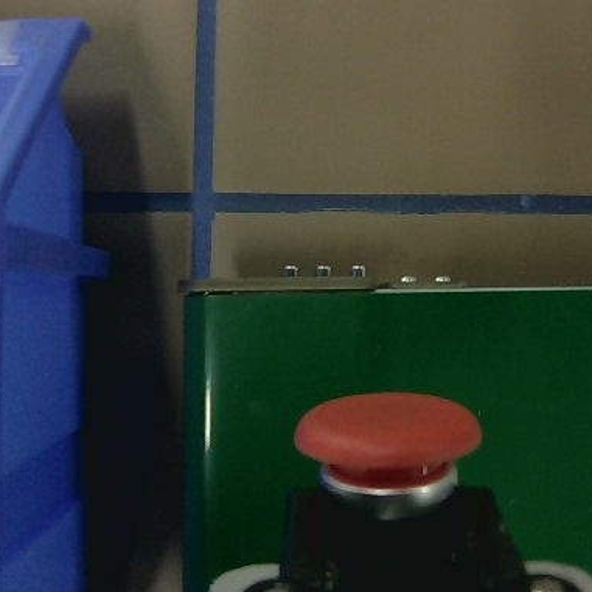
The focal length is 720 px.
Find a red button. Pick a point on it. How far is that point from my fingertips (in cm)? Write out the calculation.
Where the fingertips would meet: at (388, 534), depth ≈ 16.0 cm
Red button: at (375, 437), depth ≈ 14.9 cm
Forward = object depth - fingertip depth = 14.9 - 16.0 = -1.1 cm
Right of the fingertips ≈ -0.4 cm
Down from the fingertips ≈ -2.4 cm
Straight-line distance = √(forward² + right² + down²) = √((-1.1)² + (-0.4)² + (-2.4)²) = 2.7 cm
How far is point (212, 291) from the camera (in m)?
0.291
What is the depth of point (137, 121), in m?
0.365
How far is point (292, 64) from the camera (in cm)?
37.0
